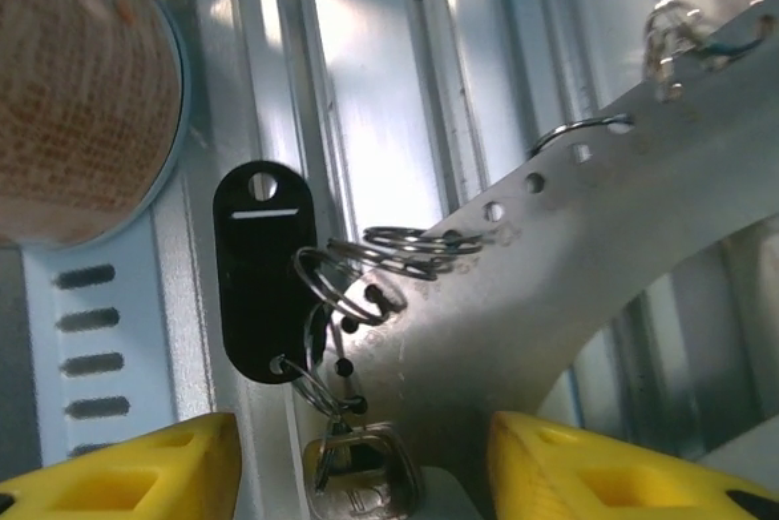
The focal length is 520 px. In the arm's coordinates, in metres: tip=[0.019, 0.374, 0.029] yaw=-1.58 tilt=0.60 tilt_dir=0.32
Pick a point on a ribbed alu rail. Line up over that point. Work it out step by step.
Ribbed alu rail: pixel (367, 41)
Where the gripper would land: (380, 418)
Offset right in the image ≈ -0.002 m
Offset up in the image ≈ 0.084 m
Image right, in the arm's axes = (cos(yaw), sin(yaw)) = (cos(-1.58), sin(-1.58)) = (-0.009, -1.000)
Image up, in the arm's axes = (-sin(yaw), cos(yaw)) = (1.000, -0.009)
Move = offset right × image right + offset up × image up = -0.002 × (-0.009, -1.000) + 0.084 × (1.000, -0.009) = (0.084, 0.001) m
Goal = tip + move = (0.019, 0.374) + (0.084, 0.001) = (0.103, 0.375) m
Length of the move = √(0.084² + 0.001²) = 0.084 m
Already lined up (within 0.02 m)? 0.084 ≥ 0.02, so no
